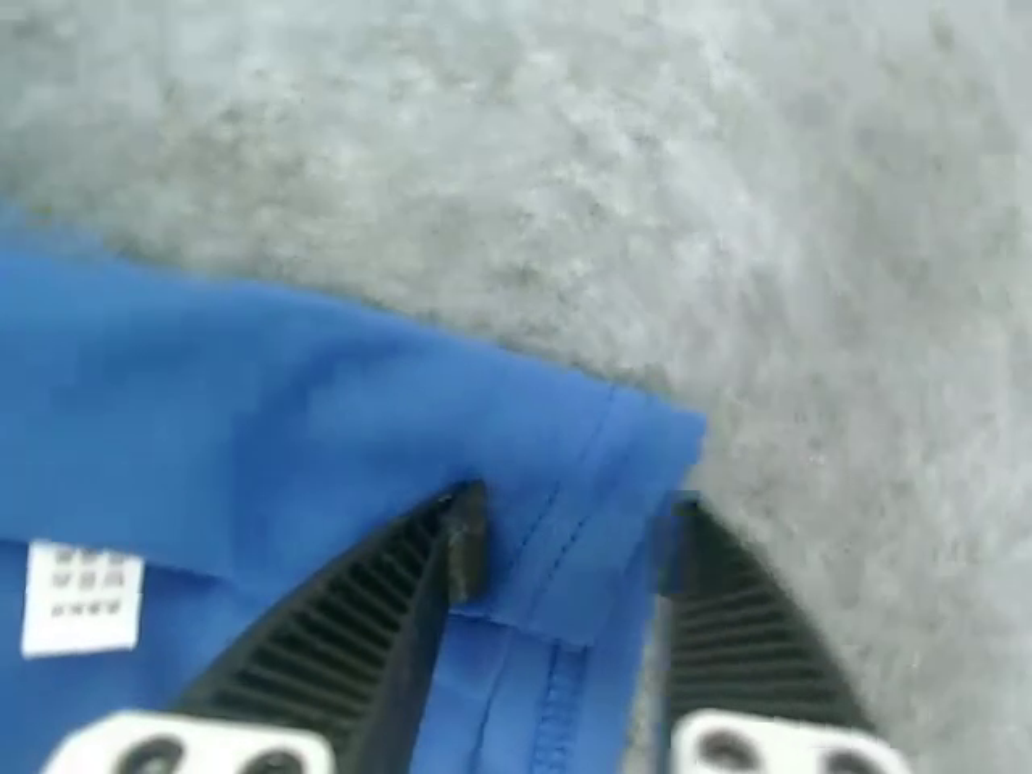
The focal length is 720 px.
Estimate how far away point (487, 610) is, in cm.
12.1
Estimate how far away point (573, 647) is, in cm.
12.2
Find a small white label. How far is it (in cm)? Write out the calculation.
Location: (79, 602)
Endpoints: (79, 654), (87, 550)
Size in pixels = sqrt((87 - 79)^2 + (654 - 550)^2) = 104 px
Real size ≈ 1.5 cm
Depth = focal length * real size / size in pixels = 720 * 1.5 / 104 = 10.4 cm
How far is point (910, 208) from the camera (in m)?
0.126
